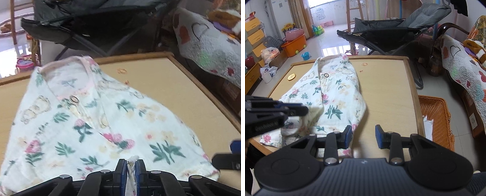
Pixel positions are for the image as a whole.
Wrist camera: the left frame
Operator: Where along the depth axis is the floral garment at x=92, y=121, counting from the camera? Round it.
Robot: 23 centimeters
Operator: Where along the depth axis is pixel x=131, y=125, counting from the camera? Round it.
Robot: 22 centimeters
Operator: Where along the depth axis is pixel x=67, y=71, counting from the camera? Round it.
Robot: 30 centimeters
